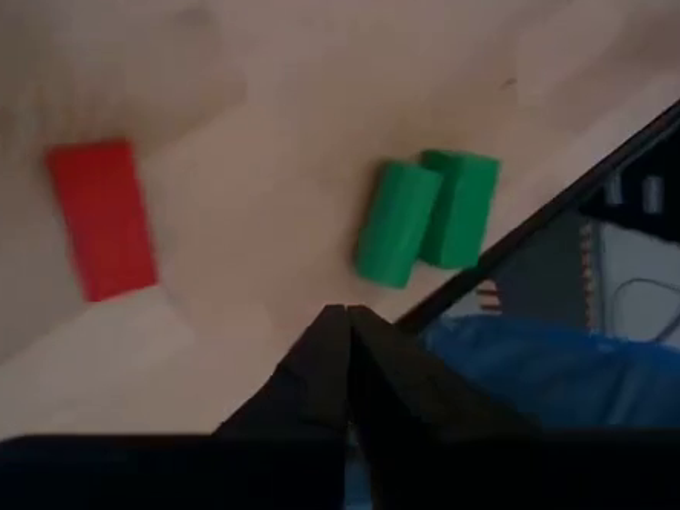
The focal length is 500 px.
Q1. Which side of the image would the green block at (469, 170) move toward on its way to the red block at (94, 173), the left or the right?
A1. left

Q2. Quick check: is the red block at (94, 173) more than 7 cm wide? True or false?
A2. false

